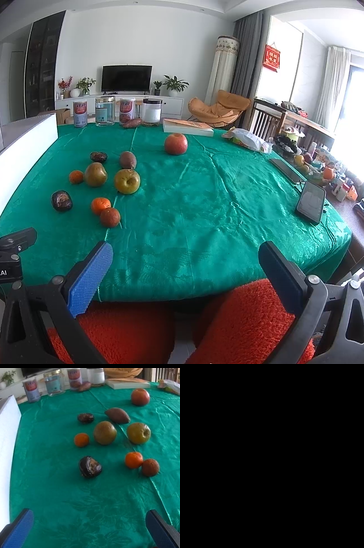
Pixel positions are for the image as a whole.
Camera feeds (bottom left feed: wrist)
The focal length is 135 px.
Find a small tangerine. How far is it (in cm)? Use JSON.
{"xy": [81, 439], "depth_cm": 27.6}
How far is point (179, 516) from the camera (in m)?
0.17
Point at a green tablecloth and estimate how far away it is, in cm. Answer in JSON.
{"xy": [68, 501], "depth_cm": 21.1}
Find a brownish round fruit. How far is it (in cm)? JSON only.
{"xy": [150, 467], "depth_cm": 20.7}
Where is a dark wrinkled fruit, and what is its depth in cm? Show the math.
Position in the image: (90, 466)
Edge pixels: (79, 460), (98, 475)
Size in the image = sqrt((98 - 79)^2 + (475 - 460)^2) = 24 px
Physical size ≈ 3.9 cm
Depth = focal length * physical size / size in the image = 135 * 3.9 / 24 = 21.9 cm
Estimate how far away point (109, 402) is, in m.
0.43
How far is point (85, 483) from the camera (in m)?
0.23
